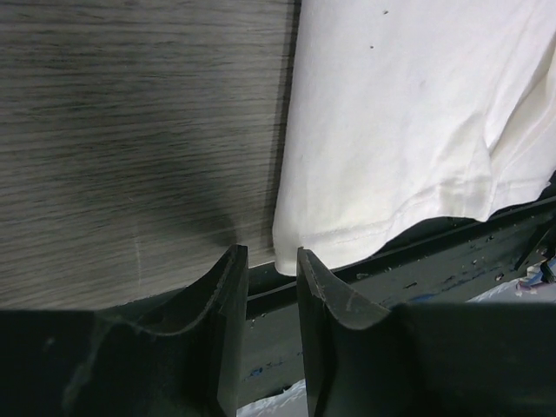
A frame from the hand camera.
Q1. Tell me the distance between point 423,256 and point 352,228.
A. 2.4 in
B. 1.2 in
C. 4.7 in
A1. C.

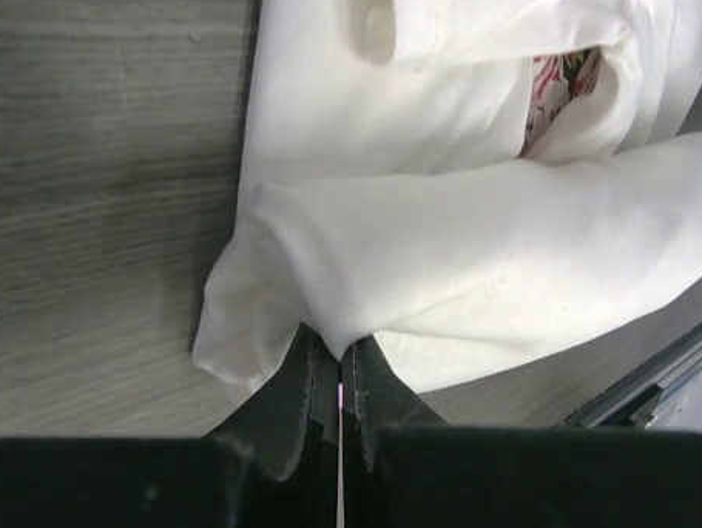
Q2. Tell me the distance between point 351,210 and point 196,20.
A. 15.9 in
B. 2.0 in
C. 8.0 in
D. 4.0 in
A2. B.

